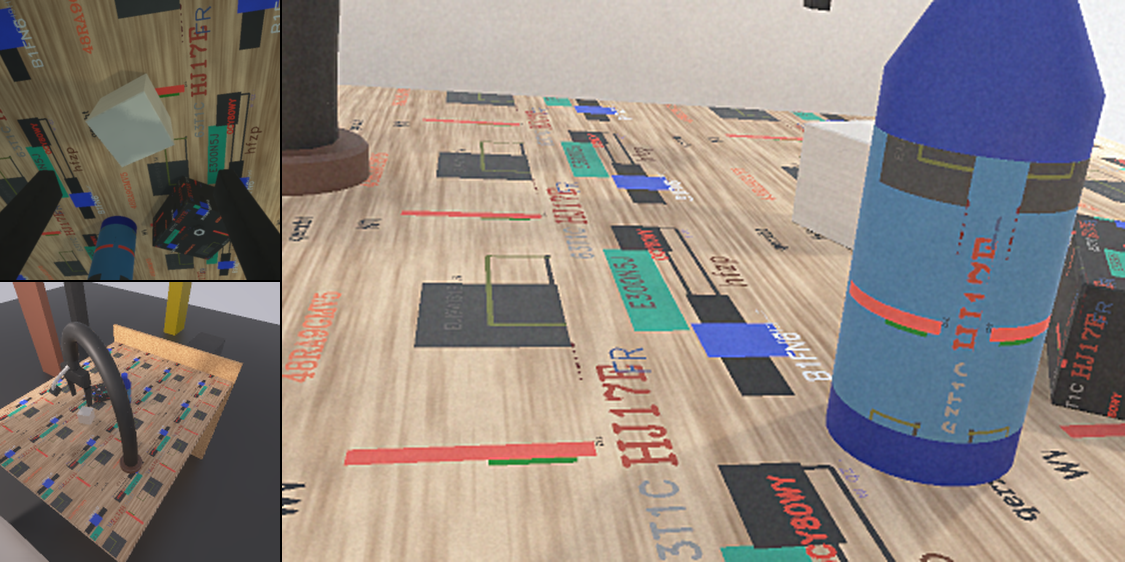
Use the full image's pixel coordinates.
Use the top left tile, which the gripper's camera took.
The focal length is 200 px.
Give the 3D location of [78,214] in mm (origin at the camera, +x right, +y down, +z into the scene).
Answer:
(-100, 121, 330)

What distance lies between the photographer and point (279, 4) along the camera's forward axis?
0.161 metres

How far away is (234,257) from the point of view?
1.241 ft

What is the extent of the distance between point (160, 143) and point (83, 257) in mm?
351

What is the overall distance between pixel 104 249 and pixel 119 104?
224mm

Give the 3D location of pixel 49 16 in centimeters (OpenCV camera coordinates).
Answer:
(-8.0, -11.0, 18.1)

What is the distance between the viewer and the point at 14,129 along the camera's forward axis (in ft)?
0.817

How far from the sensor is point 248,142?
0.775ft

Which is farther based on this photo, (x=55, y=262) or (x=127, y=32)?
(x=55, y=262)

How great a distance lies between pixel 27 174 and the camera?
0.944 ft

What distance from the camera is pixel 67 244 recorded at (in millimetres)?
380

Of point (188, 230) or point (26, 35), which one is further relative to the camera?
point (188, 230)

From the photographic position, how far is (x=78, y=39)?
190mm

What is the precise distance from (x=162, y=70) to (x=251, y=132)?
0.429 ft

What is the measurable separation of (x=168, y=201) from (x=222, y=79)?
183mm

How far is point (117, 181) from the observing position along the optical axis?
285mm
